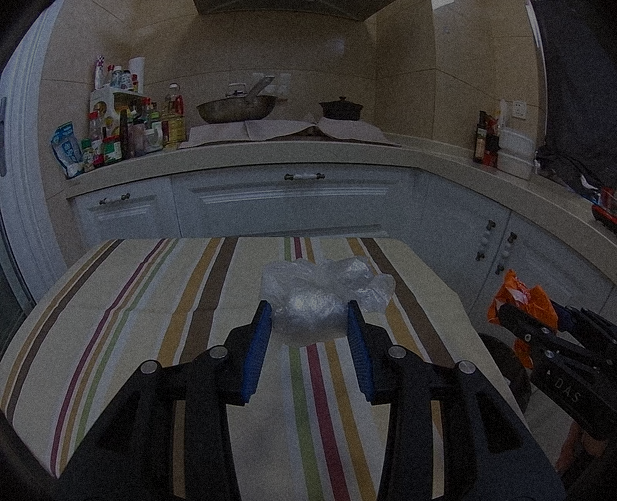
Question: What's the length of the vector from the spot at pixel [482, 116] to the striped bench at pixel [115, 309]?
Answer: approx 128.0cm

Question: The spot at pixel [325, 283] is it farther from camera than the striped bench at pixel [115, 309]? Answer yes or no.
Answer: No.

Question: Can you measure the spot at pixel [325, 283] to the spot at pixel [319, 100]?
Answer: 123.5cm

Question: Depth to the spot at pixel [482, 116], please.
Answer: The spot at pixel [482, 116] sits about 68.2cm away.

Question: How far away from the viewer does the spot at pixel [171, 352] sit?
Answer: The camera is 22.7cm from the spot at pixel [171, 352].

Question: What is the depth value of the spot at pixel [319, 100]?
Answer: Depth: 107.1cm.

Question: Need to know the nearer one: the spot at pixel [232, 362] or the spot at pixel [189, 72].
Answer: the spot at pixel [232, 362]

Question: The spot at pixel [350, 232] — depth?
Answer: I'd say 82.4cm.

